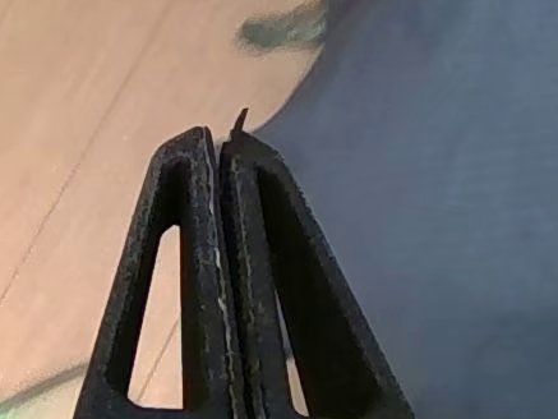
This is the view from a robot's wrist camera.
- Checking: how far is the point at (x=503, y=221) from my camera right now?
- Around 41.0 cm.
- Checking: how far is the point at (x=277, y=63) from my camera right now?
- Around 107.2 cm.
- Checking: how far is the point at (x=201, y=45) from my camera right now?
- Around 107.3 cm.
- Checking: how far is the point at (x=437, y=113) from my camera right now?
- Around 42.6 cm.
- Checking: how far is the point at (x=83, y=217) from my camera right now?
- Around 98.5 cm.
